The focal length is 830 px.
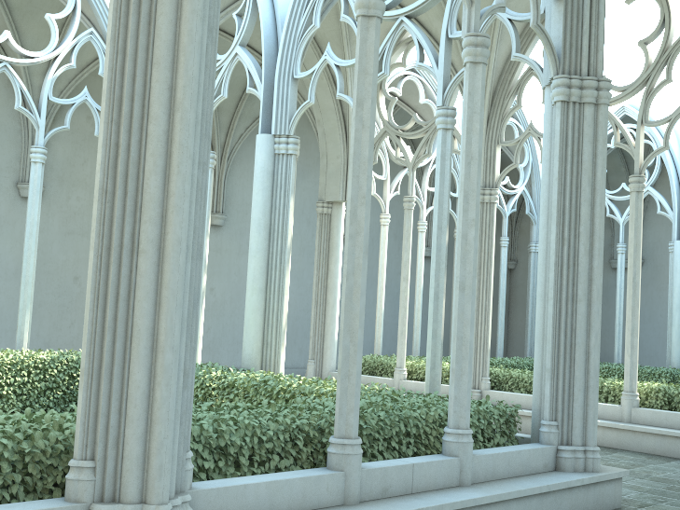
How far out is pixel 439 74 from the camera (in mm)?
9262

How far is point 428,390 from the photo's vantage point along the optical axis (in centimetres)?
898

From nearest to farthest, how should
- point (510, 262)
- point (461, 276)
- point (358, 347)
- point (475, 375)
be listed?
1. point (358, 347)
2. point (461, 276)
3. point (475, 375)
4. point (510, 262)

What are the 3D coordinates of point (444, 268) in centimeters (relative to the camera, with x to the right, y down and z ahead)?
(115, 15, 908)

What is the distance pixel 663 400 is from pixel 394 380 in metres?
5.02

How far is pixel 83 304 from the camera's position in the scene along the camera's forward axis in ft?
58.9

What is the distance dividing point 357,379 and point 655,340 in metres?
21.4

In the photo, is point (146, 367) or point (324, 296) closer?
point (146, 367)

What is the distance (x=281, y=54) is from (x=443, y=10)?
4193mm

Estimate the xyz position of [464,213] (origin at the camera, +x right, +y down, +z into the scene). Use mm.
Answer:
(1026, -344, 6766)

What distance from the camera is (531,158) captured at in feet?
73.9

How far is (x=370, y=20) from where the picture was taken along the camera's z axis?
5.99 m

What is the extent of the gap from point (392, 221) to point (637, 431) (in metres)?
13.8

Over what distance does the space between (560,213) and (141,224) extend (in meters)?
4.51

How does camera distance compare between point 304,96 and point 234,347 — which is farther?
point 234,347

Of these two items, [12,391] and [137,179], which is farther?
[12,391]

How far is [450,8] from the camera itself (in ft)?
30.4

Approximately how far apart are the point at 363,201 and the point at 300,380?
3.67 meters

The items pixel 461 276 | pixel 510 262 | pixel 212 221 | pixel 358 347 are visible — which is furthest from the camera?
pixel 510 262

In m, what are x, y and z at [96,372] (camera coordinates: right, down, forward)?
(-1.31, 0.63, 4.47)

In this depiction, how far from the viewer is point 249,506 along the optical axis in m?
5.11

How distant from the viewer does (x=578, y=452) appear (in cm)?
755

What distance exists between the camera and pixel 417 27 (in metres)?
9.66
